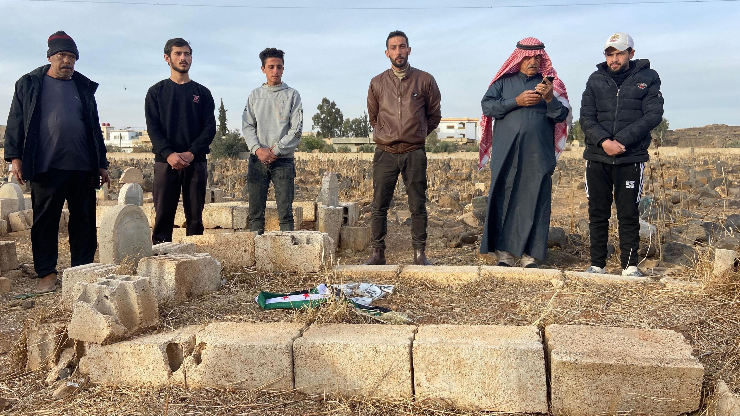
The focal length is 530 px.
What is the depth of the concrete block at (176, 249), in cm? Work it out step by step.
Opposite edges: (151, 249), (195, 247)
Real span: about 36.5 cm
Apparent span = sqrt((195 - 151)^2 + (249 - 247)^2) = 44 px
Distance = focal length * real span / apparent span = 530 * 36.5 / 44 = 439.7 cm
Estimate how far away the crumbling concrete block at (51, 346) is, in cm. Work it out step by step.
Opposite edges: (26, 343), (73, 343)
Real span: about 28.6 cm
Apparent span = 73 - 26 = 47 px
Distance = focal length * real span / apparent span = 530 * 28.6 / 47 = 322.5 cm
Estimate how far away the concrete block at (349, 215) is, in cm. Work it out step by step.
Opposite edges: (348, 202), (348, 226)
Real span: about 32.3 cm
Apparent span = 226 - 202 = 24 px
Distance = focal length * real span / apparent span = 530 * 32.3 / 24 = 713.3 cm
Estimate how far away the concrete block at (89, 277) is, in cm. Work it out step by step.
Opposite edges: (61, 298), (117, 265)
Real span: about 43.6 cm
Apparent span = sqrt((117 - 61)^2 + (298 - 265)^2) = 65 px
Distance = focal length * real span / apparent span = 530 * 43.6 / 65 = 355.5 cm
